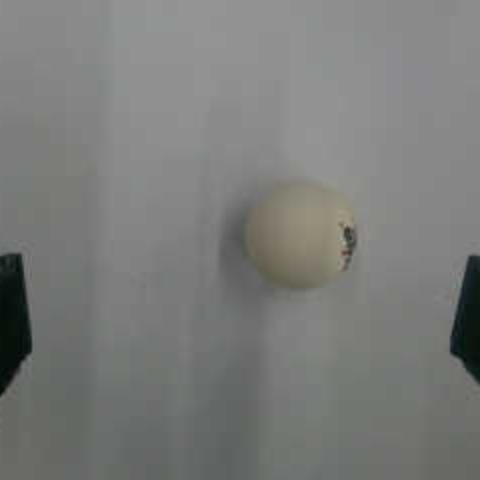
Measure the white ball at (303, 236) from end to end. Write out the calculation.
Actual size ≈ 3.7 cm
Edge pixels: (247, 236), (355, 236)
Apparent size = 355 − 247 = 108 px
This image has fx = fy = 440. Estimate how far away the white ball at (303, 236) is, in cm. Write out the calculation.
Depth = focal length × actual size ÷ apparent size = 440 × 3.7 ÷ 108 = 15.1 cm
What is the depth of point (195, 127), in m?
0.185
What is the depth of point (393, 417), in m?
0.183
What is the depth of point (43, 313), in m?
0.192
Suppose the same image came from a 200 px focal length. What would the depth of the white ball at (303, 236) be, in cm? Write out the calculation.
Depth = focal length × actual size ÷ apparent size = 200 × 3.7 ÷ 108 = 6.9 cm
